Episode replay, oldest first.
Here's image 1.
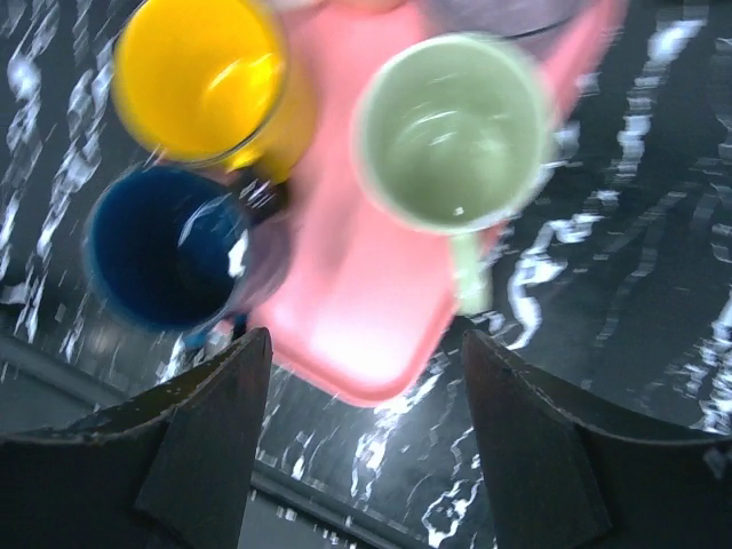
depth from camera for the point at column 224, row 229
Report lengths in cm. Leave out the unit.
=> 30.0
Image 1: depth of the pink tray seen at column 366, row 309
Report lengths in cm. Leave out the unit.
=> 29.7
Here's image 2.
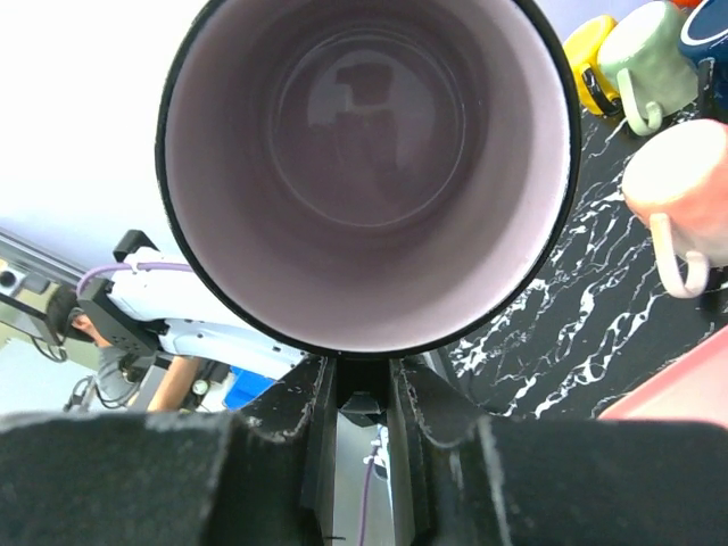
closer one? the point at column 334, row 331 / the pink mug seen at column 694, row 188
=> point at column 334, row 331
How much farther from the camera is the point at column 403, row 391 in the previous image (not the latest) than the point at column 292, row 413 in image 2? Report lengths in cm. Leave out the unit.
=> 21.0
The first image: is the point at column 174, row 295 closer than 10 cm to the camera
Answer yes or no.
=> no
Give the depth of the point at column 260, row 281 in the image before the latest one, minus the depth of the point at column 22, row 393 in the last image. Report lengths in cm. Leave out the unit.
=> -166.5
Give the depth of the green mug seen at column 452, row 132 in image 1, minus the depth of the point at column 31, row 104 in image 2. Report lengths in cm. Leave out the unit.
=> -35.8
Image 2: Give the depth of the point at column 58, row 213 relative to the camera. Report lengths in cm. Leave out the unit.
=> 71.9
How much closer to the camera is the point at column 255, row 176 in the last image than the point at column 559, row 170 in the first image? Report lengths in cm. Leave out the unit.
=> 15.7
